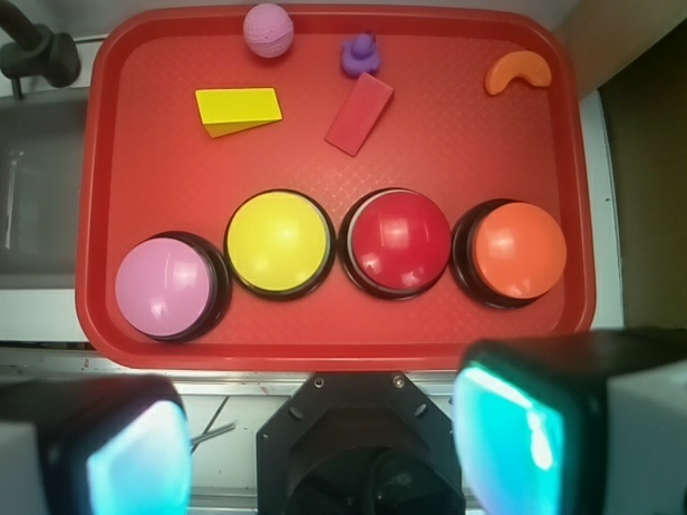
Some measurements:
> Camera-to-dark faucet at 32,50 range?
0.270 m.
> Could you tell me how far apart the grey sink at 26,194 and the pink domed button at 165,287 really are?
0.183 m.
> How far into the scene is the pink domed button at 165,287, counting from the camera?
0.248 m.
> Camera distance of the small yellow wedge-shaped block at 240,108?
0.288 m.
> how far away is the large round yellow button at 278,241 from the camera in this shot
0.257 m.
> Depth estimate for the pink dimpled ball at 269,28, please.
0.276 m.
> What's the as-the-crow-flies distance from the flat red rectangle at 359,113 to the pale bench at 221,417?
0.268 m.
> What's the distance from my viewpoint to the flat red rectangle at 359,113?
0.296 m.
